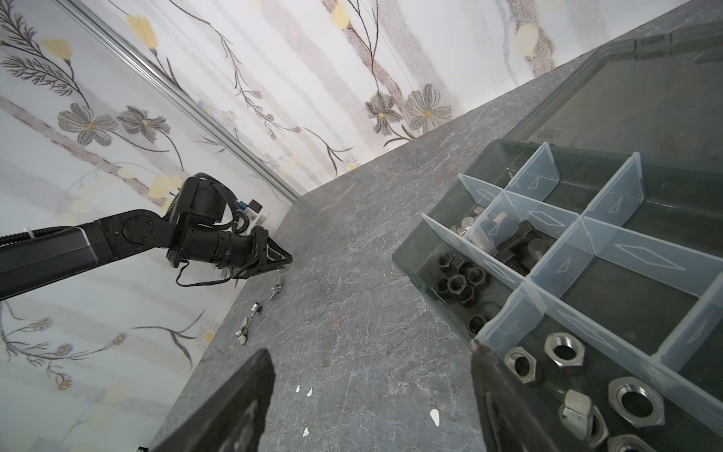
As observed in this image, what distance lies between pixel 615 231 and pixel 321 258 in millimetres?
467

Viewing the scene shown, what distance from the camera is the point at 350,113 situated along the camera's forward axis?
2.107 ft

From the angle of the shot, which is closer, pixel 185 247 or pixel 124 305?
pixel 185 247

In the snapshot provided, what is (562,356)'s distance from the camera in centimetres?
19.4

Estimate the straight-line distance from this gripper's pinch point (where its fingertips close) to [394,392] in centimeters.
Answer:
21.5

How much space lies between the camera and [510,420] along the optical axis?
0.075 m

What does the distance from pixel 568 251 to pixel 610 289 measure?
0.149ft

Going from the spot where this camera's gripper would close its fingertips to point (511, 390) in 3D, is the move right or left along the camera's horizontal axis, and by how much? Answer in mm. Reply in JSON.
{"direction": "right", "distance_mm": 43}

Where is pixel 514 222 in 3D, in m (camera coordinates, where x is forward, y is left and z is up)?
(0.273, -0.153, -0.005)

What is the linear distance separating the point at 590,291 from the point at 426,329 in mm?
153

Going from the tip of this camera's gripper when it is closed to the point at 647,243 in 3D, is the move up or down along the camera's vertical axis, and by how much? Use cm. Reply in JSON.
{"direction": "up", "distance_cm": 3.4}

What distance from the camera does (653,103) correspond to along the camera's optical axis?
0.266 metres

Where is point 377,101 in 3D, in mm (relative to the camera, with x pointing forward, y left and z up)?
(595, -17, 252)

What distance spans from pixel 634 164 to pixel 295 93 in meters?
0.658

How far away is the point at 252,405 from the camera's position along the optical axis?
0.075m

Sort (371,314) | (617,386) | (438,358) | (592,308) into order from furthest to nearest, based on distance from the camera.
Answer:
(371,314), (438,358), (592,308), (617,386)

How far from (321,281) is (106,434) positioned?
590 mm

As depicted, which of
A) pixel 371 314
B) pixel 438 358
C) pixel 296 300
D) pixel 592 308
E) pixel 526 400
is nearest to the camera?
pixel 526 400

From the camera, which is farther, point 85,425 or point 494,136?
point 85,425

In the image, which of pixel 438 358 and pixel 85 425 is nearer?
pixel 438 358

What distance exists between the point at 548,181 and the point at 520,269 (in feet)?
0.337

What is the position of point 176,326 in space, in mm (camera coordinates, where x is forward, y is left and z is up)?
(676, 516, -271)

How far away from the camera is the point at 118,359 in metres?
0.593

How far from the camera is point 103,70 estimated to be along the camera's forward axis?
663 mm

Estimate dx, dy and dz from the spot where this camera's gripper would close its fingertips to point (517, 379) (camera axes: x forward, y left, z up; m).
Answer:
(-0.014, -0.047, 0.003)

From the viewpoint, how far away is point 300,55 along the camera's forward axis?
578 mm

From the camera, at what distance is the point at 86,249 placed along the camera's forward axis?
1.081 ft
